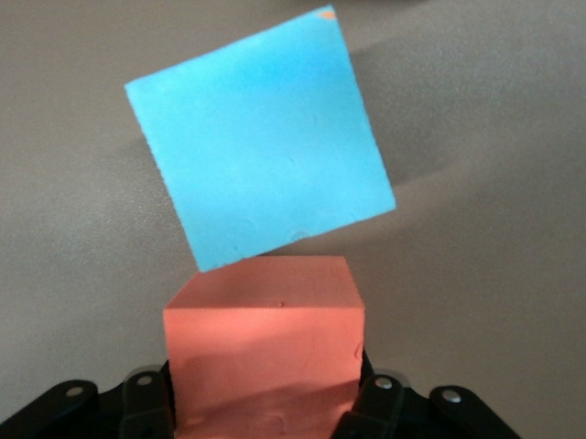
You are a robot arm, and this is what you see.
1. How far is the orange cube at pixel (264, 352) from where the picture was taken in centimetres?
approx. 10.9 centimeters
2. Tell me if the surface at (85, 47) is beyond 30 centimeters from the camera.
no
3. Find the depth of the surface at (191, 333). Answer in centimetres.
approx. 10.8 centimeters
